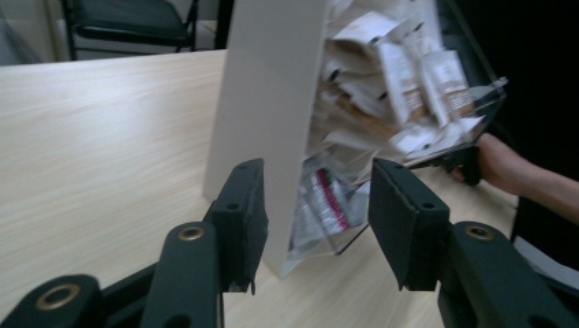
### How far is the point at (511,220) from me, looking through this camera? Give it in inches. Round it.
19in

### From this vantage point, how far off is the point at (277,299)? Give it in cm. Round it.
26cm

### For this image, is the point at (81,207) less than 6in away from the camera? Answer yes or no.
No

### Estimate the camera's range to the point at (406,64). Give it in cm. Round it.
19cm

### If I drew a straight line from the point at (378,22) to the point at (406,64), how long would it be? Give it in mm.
31mm

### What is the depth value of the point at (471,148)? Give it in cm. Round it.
48cm

